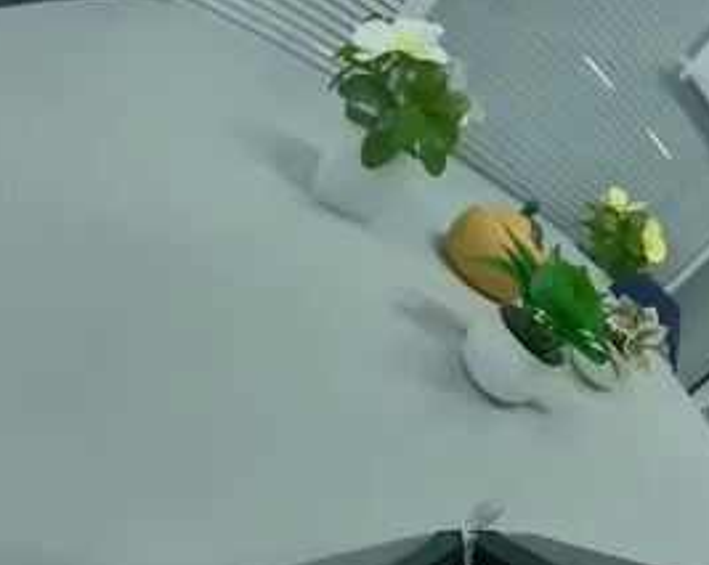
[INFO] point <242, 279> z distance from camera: 0.201 m
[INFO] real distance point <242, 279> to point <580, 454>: 0.232 m
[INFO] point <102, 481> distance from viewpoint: 0.101 m
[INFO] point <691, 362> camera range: 1.522 m
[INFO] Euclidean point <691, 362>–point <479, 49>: 1.850 m
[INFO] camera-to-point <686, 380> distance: 1.531 m
